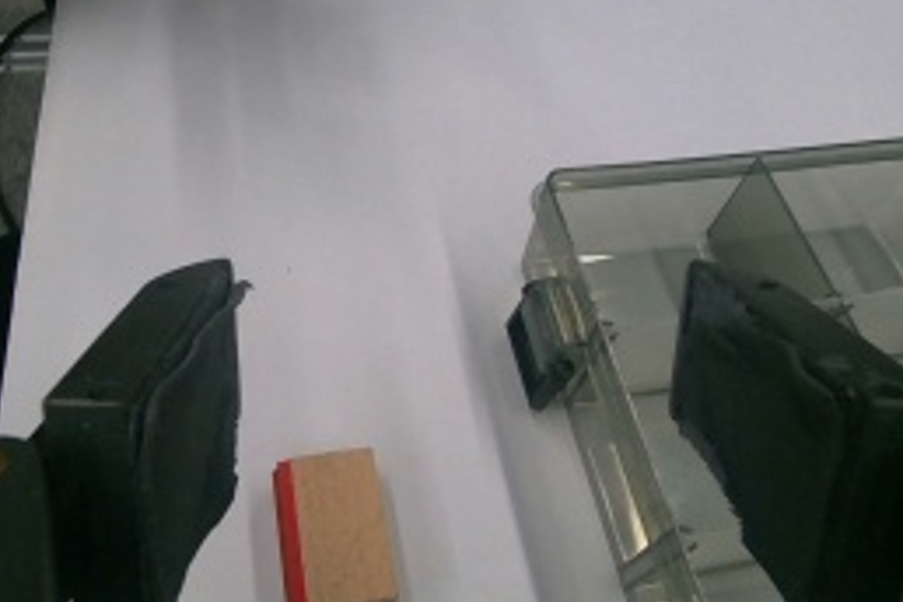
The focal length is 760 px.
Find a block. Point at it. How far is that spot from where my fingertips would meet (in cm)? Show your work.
Where the fingertips would meet: at (454, 306), depth ≈ 11.2 cm
Block: at (337, 533), depth ≈ 17.3 cm
Ahead = object depth − fingertip depth = 17.3 − 11.2 = 6.1 cm
Right of the fingertips ≈ -2.2 cm
Down from the fingertips ≈ 5.5 cm
Distance = √(ahead² + right² + down²) = √(6.1² + (-2.2)² + 5.5²) = 8.5 cm
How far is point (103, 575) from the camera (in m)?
0.07
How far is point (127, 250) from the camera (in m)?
0.23
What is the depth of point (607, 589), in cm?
18.6
